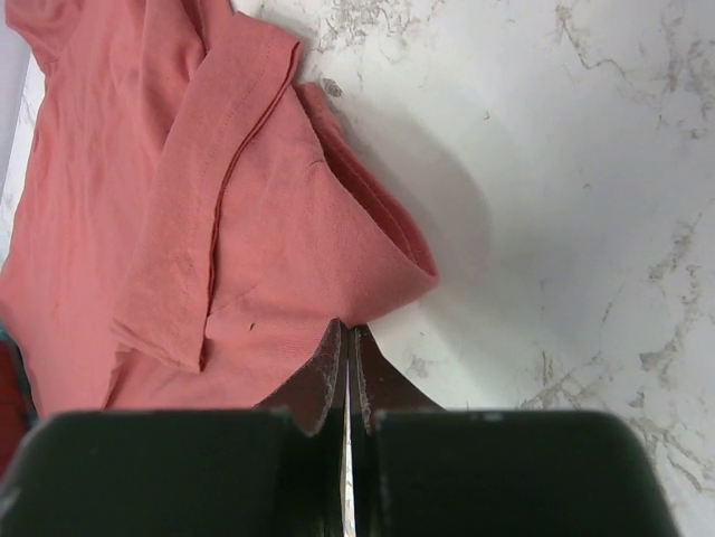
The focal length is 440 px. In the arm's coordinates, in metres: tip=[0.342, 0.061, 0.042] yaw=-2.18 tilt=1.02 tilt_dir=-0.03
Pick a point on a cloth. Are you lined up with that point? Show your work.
Cloth: pixel (202, 220)
Where the gripper would land if lowered vertically: (402, 317)
Error right in the image ≈ -0.101 m
Error up in the image ≈ 0.040 m
Image right, in the arm's axes = (cos(yaw), sin(yaw)) = (cos(-2.18), sin(-2.18)) = (-0.572, -0.820)
Image up, in the arm's axes = (-sin(yaw), cos(yaw)) = (0.820, -0.572)
Move = error right · image right + error up · image up = -0.101 · (-0.572, -0.820) + 0.040 · (0.820, -0.572) = (0.091, 0.060) m
New position = tip + move = (0.342, 0.061) + (0.091, 0.060) = (0.433, 0.121) m
Distance to move = √(0.091² + 0.060²) = 0.109 m
Lined up (within 0.02 m)? 0.109 ≥ 0.02, so no
